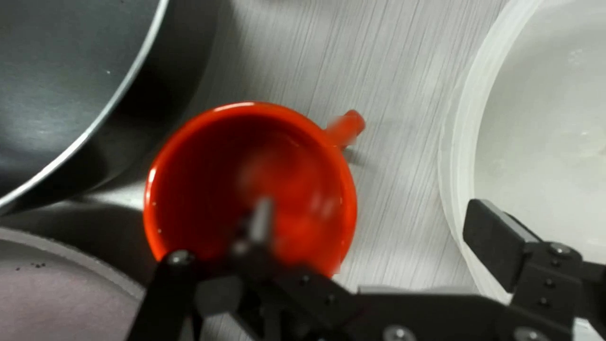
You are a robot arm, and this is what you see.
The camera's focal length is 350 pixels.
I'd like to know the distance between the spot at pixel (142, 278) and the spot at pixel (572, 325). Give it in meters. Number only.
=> 0.226
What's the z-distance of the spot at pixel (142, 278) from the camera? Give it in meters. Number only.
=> 0.228
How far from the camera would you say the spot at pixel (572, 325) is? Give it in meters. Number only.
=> 0.079
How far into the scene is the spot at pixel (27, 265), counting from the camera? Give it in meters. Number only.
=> 0.217
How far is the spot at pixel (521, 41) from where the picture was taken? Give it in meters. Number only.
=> 0.211
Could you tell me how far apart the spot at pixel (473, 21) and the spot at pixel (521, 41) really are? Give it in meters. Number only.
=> 0.031
